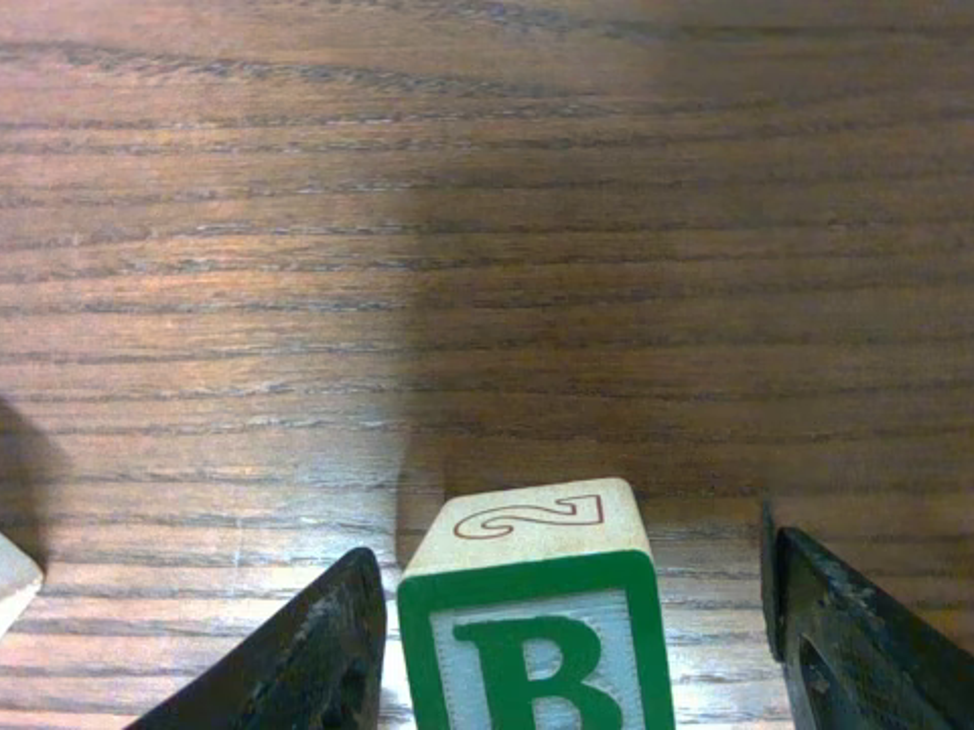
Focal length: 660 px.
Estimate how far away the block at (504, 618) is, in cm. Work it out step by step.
Real span ≈ 3.0 cm
Opposite edges: (403, 631), (659, 600)
Span in pixels = √((659 − 403)² + (631 − 600)²) = 258 px
Distance from the camera = focal length × real span ÷ span in pixels = 660 × 3.0 ÷ 258 = 7.7 cm
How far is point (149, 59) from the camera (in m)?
0.100
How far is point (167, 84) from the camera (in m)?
0.100
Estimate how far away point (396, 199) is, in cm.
10.1
